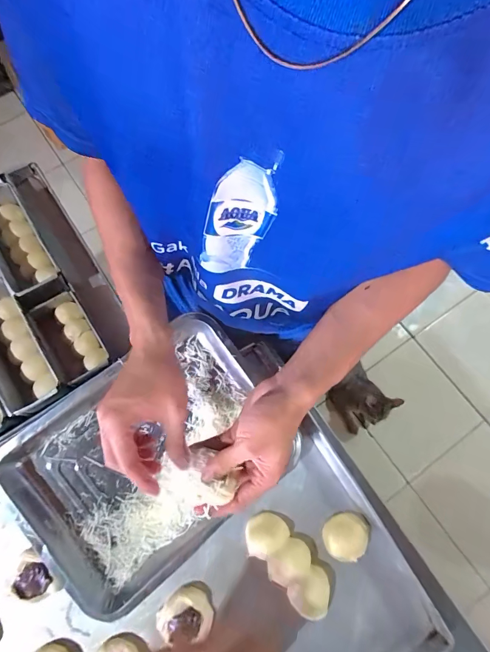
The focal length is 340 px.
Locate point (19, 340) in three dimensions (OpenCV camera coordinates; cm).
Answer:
(-35.9, 2.2, 50.9)

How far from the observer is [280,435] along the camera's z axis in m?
0.33

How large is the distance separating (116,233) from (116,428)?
20.4cm

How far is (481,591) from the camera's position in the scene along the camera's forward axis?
1.34m

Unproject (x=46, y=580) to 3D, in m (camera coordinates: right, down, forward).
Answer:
(-0.259, 0.328, 0.422)

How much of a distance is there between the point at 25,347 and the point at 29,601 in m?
0.35

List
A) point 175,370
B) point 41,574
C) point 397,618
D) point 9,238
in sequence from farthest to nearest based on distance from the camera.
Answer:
1. point 9,238
2. point 397,618
3. point 41,574
4. point 175,370

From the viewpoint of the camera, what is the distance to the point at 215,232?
26.6 cm

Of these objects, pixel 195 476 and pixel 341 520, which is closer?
pixel 195 476

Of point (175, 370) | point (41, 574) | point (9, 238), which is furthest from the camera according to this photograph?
point (9, 238)

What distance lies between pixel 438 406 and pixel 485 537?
0.50 meters

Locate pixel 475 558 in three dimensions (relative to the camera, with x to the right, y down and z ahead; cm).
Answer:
(84.3, 86.4, 138.5)

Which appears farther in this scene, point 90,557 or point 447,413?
point 447,413

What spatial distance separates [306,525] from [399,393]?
111.3cm

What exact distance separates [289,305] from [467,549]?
1.55 metres

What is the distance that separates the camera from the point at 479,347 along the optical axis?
1585 millimetres

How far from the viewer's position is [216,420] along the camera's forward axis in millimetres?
489

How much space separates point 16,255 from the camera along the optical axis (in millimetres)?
565

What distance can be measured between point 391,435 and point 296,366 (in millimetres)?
1241

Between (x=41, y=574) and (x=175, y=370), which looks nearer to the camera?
(x=175, y=370)

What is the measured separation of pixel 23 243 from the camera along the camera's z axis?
0.55 metres

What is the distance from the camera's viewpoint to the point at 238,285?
0.34 meters

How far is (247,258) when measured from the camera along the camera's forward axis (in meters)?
0.31
